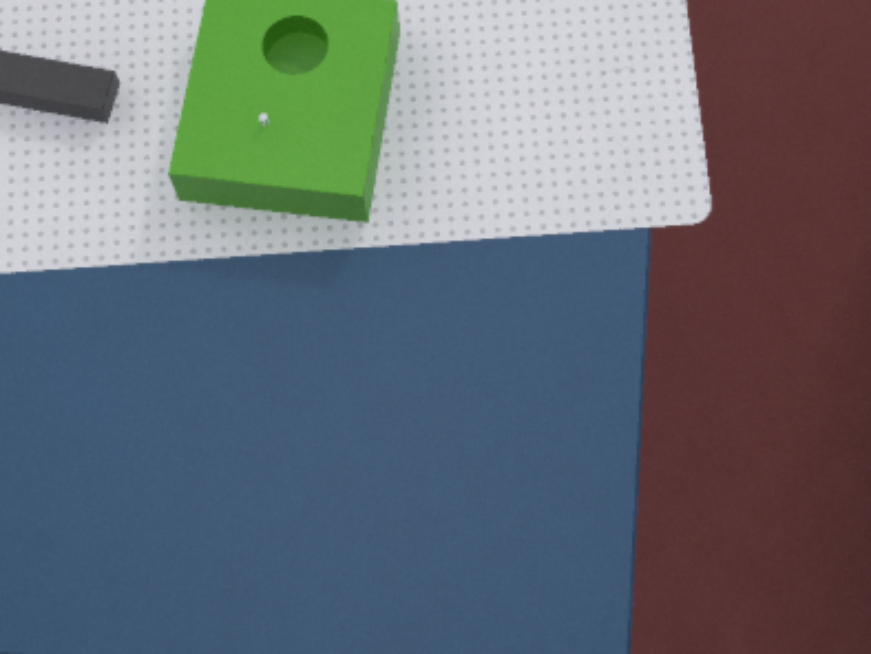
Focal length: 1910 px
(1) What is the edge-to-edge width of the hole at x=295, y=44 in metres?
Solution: 0.036 meters
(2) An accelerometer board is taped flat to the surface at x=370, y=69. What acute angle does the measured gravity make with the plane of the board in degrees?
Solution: 89°
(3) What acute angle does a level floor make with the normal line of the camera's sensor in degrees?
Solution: 70°
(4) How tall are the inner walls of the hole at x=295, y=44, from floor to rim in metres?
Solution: 0.019 meters
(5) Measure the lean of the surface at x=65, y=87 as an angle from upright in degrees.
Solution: 90°
